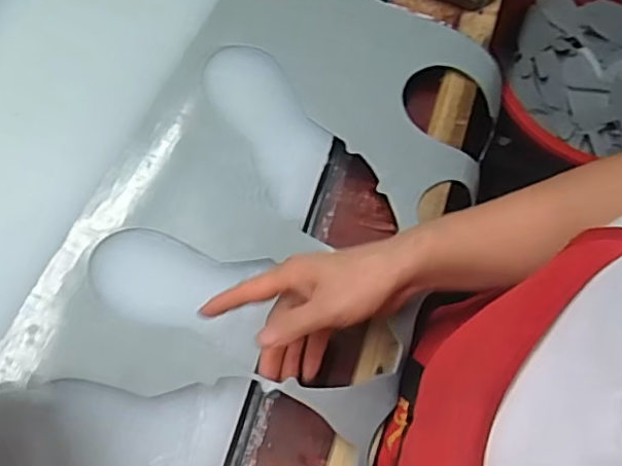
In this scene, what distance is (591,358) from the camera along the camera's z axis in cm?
25.3

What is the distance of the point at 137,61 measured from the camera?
554 mm

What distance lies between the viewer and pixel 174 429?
0.423 meters

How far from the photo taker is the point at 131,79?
548 millimetres

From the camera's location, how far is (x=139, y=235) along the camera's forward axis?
482 millimetres

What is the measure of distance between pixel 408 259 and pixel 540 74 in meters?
0.729

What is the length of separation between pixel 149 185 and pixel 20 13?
7.96 inches

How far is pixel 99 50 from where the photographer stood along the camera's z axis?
0.540m

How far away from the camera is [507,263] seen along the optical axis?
1.300ft

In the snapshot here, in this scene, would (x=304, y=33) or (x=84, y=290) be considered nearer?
(x=84, y=290)

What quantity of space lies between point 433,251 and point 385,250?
0.031 metres

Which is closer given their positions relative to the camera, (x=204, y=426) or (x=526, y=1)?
(x=204, y=426)

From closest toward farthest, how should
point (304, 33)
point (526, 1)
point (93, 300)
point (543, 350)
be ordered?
1. point (543, 350)
2. point (93, 300)
3. point (304, 33)
4. point (526, 1)

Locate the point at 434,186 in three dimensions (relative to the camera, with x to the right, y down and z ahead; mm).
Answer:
(107, -40, 534)

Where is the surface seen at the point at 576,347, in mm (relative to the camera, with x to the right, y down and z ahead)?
(111, 49, 259)

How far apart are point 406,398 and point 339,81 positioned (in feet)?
0.969

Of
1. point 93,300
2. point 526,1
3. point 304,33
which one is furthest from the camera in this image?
point 526,1

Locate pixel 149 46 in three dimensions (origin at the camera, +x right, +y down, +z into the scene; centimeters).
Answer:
(-15.9, -18.2, 56.0)

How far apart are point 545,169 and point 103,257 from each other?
87.3cm

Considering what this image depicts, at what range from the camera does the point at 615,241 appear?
0.286 metres

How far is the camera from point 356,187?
1.802 feet

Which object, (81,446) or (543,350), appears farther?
(81,446)

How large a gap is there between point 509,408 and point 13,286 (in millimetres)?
445
